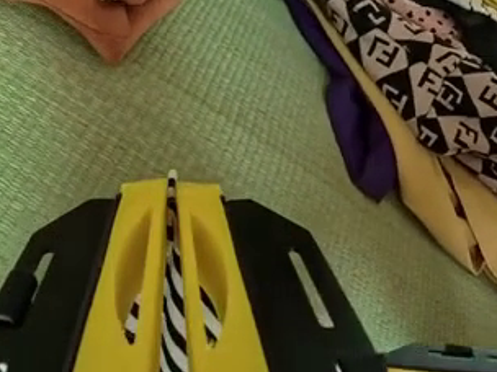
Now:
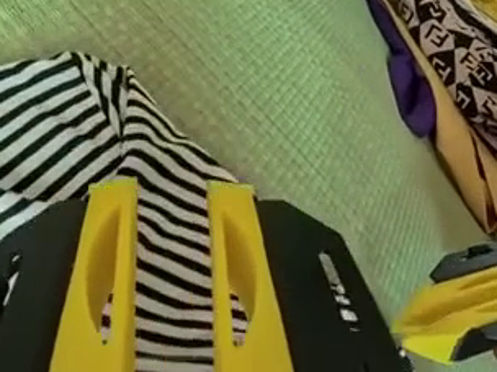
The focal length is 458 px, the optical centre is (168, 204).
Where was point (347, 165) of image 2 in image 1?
hidden
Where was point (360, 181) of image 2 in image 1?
hidden
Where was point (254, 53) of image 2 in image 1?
hidden
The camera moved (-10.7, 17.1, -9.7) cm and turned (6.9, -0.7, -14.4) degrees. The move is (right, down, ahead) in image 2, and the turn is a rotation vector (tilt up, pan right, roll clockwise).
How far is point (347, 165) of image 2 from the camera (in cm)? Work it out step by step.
Match in image 1: hidden, so can't triangulate
Depth ≈ 39.4 cm
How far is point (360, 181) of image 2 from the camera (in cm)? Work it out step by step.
Match in image 1: hidden, so can't triangulate
Depth ≈ 39.5 cm
